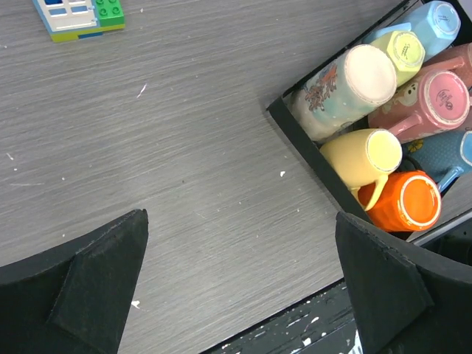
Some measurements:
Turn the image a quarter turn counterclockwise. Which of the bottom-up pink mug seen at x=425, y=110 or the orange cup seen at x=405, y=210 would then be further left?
the bottom-up pink mug
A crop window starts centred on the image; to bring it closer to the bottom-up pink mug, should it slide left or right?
right
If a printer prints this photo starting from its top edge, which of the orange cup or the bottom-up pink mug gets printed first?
the bottom-up pink mug
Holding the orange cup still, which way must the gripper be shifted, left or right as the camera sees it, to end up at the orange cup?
right
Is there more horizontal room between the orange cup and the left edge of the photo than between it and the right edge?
yes
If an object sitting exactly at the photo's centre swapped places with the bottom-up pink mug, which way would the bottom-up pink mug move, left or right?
left
